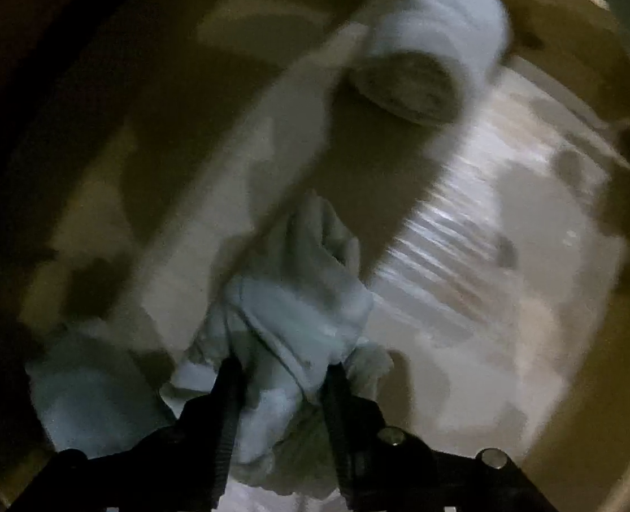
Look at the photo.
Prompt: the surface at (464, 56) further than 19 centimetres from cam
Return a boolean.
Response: False

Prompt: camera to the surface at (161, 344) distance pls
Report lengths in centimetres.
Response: 16.1

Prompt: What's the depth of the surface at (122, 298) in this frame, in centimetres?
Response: 16.8

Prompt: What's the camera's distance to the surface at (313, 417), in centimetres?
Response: 11.4

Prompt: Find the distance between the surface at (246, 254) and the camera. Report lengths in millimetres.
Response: 164

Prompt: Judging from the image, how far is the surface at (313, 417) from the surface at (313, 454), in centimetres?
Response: 1.5

